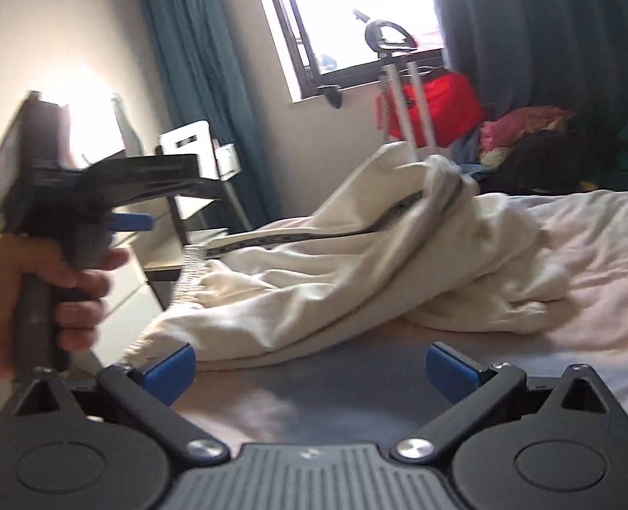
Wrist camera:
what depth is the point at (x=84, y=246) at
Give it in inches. 8.3 inches
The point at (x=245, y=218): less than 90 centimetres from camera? nope
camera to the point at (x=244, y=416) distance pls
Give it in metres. 0.372 metres
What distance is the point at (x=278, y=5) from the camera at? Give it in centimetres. 161.6 centimetres
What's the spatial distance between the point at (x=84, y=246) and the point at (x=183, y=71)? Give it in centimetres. 198.9 centimetres
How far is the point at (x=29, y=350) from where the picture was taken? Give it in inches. 6.7 inches
